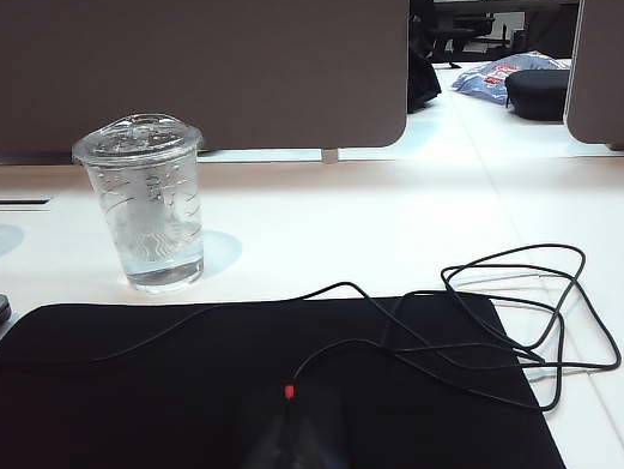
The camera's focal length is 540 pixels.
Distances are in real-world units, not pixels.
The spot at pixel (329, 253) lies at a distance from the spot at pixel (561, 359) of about 22.2 cm.
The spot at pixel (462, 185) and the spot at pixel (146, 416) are 44.5 cm apart.
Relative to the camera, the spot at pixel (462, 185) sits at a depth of 63.6 cm.
